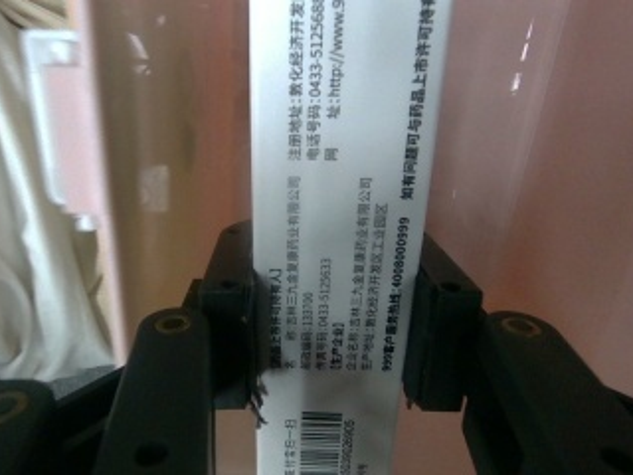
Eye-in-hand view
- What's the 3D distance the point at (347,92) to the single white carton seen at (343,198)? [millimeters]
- It comes to 18 millimeters.
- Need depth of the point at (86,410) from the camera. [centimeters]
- Estimated at 6.4 centimeters.
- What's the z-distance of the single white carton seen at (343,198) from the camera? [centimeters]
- Close to 7.6 centimeters.
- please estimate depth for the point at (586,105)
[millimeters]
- The camera is 204 millimeters from the point at (586,105).
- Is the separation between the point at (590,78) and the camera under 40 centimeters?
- yes
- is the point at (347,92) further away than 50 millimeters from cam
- yes
